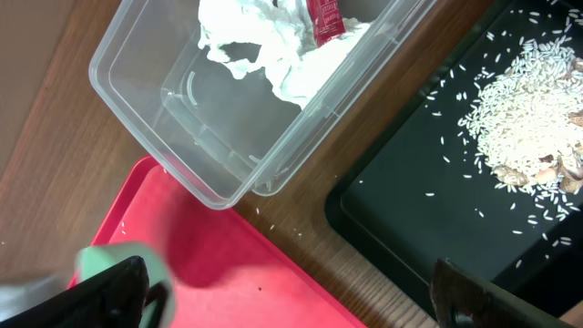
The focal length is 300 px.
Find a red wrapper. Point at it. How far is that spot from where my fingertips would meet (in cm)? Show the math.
Where the fingertips would meet: pixel (288, 271), depth ≈ 9.5 cm
Red wrapper: pixel (324, 23), depth ≈ 25.5 cm
Ahead = object depth - fingertip depth = 25.5 - 9.5 = 16.0 cm
Right of the fingertips ≈ 3.1 cm
Down from the fingertips ≈ -15.6 cm
Straight-line distance = √(ahead² + right² + down²) = √(16.0² + 3.1² + (-15.6)²) = 22.6 cm
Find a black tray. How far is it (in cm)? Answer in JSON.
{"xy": [407, 228], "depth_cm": 27.9}
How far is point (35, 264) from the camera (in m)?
0.453
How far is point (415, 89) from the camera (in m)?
0.271
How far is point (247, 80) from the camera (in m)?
0.318
